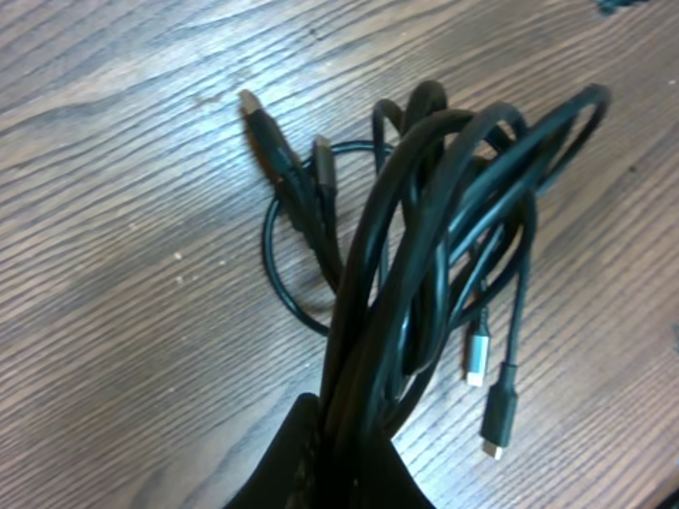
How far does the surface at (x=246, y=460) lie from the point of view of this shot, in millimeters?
Looks like 222mm.
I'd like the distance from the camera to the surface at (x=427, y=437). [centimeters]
The depth is 24.4cm.
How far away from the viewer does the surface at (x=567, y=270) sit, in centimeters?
It's roughly 25.5cm from the lens.
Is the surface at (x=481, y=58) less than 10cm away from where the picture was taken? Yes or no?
No
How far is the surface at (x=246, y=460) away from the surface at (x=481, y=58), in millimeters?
Roughly 232mm.
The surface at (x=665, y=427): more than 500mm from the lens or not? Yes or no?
No
